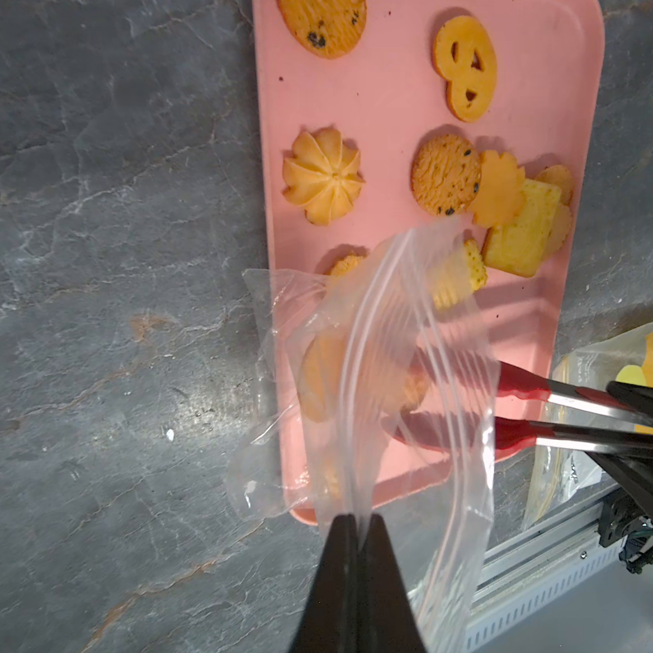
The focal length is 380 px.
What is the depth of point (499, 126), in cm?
23.2
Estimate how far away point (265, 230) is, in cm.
19.3
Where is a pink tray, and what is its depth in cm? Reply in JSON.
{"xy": [375, 91], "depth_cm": 19.5}
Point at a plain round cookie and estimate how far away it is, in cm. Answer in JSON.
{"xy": [446, 171], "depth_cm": 21.1}
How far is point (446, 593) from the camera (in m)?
0.116
